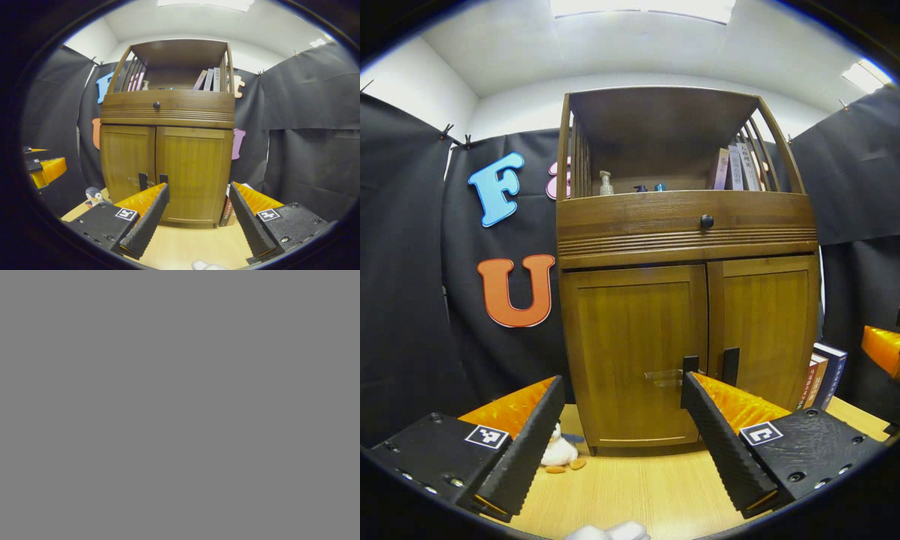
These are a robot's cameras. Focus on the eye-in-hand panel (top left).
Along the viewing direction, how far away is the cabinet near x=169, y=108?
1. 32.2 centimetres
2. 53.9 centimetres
1

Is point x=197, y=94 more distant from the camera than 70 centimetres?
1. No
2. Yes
1

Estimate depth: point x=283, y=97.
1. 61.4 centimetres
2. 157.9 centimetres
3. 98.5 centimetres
1

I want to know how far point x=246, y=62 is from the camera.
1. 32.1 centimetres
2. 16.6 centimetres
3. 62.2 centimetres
3

